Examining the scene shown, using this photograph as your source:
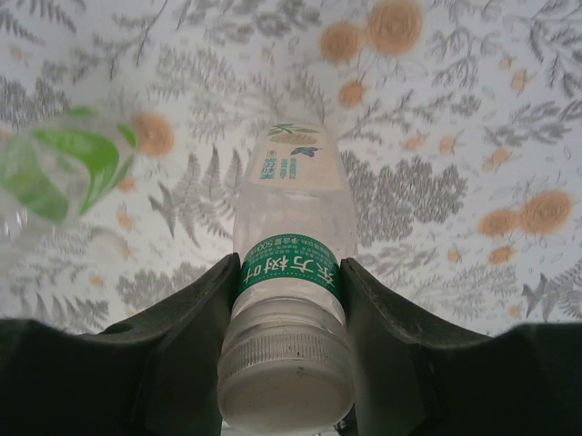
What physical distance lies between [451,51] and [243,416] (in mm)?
280

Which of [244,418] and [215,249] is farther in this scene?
[215,249]

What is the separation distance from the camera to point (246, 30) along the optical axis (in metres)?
0.27

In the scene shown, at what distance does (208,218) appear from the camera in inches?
13.74

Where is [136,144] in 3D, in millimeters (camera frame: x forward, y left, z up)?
(316, 138, 64)

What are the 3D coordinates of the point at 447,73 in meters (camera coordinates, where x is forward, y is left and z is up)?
(0.275, -0.120, 0.111)

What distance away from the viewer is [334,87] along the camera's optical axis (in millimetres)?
285

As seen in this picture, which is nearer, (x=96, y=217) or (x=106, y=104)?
(x=106, y=104)

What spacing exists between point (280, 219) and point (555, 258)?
1.086ft

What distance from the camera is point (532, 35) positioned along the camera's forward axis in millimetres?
260

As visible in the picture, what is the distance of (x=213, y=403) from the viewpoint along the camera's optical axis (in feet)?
0.33

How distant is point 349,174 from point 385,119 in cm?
5.6

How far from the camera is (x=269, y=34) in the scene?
0.27 m

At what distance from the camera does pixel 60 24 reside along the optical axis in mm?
272

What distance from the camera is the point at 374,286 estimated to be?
106mm

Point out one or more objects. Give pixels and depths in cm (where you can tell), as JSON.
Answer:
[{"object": "colourless clear plastic bottle", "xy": [291, 204]}, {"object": "white screw cap", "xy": [284, 372], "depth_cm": 9.8}]

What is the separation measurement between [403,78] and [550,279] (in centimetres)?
26.4

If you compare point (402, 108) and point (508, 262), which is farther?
point (508, 262)
